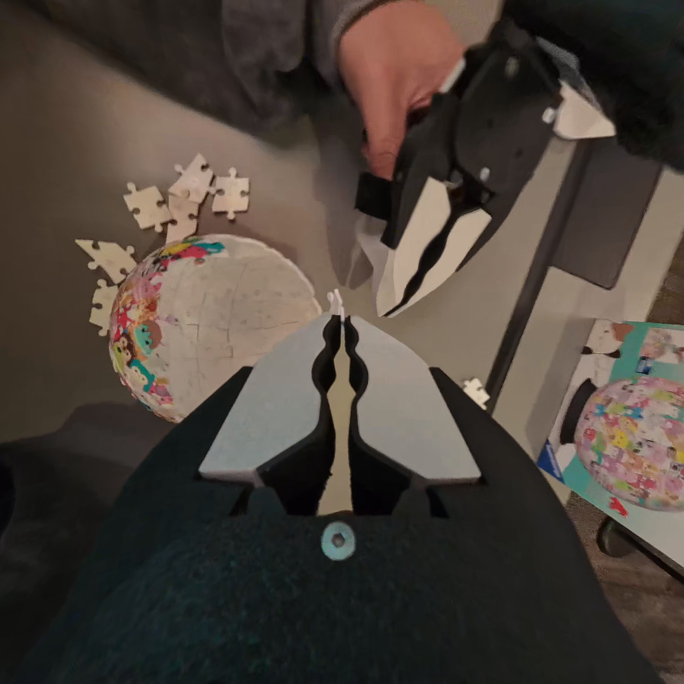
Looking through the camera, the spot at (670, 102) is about 3 in away.
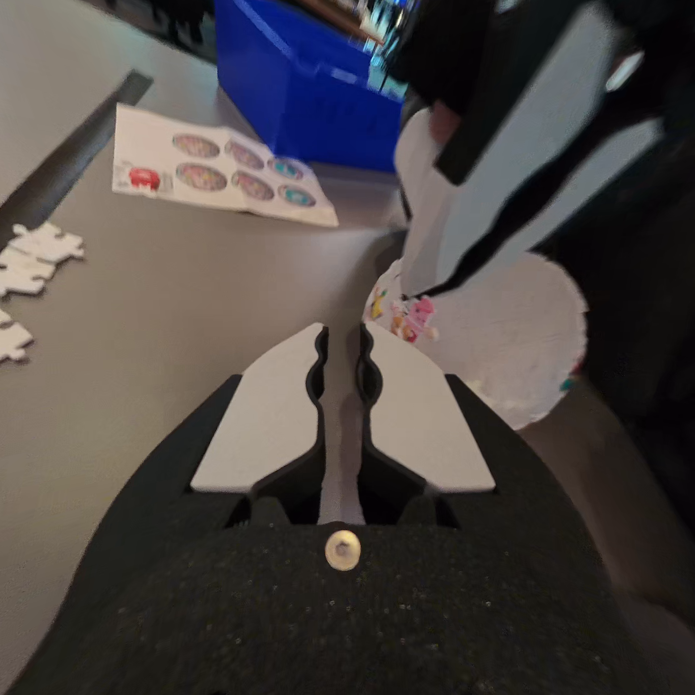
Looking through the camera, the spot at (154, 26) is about 80 in away.
